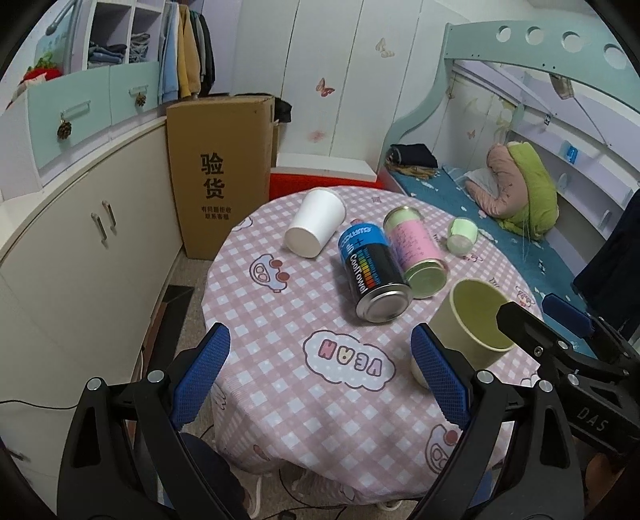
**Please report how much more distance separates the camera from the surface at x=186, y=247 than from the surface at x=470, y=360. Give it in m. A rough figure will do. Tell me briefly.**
by 1.1 m

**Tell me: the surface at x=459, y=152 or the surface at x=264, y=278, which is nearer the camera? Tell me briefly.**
That's the surface at x=264, y=278.

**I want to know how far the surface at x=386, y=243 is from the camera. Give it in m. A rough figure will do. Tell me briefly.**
That's 0.3 m.

